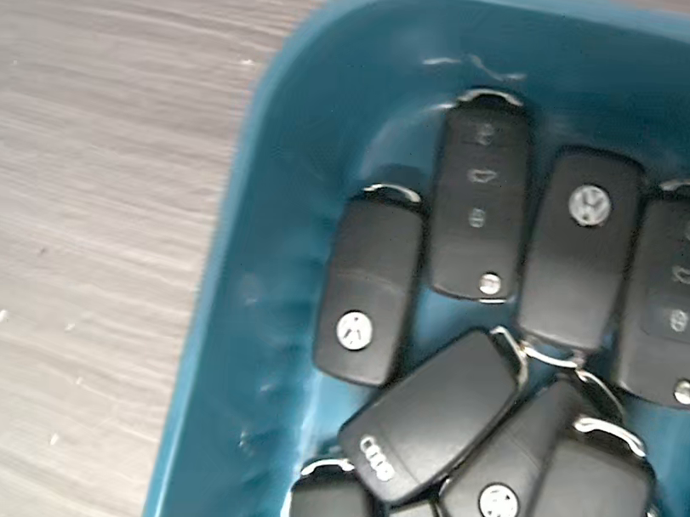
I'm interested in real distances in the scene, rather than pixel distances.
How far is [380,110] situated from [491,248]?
60mm

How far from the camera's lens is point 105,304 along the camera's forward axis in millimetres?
278

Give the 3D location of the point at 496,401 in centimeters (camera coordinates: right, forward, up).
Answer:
(5.0, 18.2, -4.4)

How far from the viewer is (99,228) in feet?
0.918

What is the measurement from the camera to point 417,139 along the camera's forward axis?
0.683 feet

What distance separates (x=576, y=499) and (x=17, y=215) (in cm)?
27.0

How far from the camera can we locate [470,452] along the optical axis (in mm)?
188

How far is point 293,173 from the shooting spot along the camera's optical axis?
182 millimetres

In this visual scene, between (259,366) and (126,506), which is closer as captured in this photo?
(259,366)

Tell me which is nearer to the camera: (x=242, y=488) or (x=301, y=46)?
(x=301, y=46)

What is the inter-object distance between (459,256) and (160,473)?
0.347ft

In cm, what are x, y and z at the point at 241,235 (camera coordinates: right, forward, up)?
(-2.7, 17.0, 0.6)

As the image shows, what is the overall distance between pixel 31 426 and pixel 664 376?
27.3 centimetres

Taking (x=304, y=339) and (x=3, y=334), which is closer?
(x=304, y=339)

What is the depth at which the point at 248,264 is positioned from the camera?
176mm

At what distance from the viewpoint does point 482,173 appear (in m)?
0.185

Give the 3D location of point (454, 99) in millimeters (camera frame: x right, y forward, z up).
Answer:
(39, 197, 52)

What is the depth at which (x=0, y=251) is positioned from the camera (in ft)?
0.991

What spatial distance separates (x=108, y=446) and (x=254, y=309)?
5.25 inches

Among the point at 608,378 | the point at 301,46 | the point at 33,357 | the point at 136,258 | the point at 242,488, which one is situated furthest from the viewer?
the point at 33,357

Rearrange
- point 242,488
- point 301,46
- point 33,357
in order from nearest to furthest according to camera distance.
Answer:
point 301,46, point 242,488, point 33,357

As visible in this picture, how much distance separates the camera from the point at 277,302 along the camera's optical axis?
19.5cm

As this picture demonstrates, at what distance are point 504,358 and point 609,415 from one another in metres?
0.038
